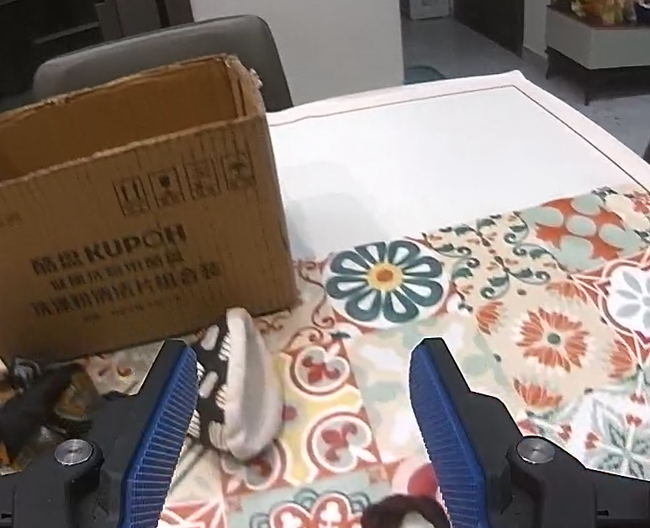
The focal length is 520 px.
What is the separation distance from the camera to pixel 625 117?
80.34 inches

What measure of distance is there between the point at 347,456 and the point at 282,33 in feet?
4.29

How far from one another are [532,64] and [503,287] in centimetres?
263.2

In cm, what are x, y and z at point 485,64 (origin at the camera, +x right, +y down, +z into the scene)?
(89.7, -108.0, 261.1)

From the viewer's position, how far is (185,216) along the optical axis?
0.30m

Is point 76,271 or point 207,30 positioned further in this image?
point 207,30

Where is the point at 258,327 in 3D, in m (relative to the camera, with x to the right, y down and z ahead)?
(-0.047, 0.045, 0.364)

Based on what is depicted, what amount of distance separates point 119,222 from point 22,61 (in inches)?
133.95

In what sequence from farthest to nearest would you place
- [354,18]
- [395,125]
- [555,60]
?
[555,60] > [354,18] > [395,125]

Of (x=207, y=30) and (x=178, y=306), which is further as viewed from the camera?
(x=207, y=30)

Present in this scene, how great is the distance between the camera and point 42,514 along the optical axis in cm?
6.2

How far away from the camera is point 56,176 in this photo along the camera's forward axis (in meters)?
0.26

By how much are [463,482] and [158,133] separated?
1.274ft

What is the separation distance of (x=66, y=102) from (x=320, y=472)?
1.087 ft

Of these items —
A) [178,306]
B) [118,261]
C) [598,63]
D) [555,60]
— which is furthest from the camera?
[555,60]

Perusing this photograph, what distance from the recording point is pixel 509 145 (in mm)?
523

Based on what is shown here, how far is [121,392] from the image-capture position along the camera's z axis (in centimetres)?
32.0

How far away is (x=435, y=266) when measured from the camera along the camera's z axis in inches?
15.52

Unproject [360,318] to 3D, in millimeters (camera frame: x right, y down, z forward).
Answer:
(25, 38, 361)

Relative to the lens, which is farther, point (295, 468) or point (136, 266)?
point (136, 266)

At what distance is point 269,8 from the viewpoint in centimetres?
129.2

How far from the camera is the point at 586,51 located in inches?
78.27

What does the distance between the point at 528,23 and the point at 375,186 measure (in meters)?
2.56
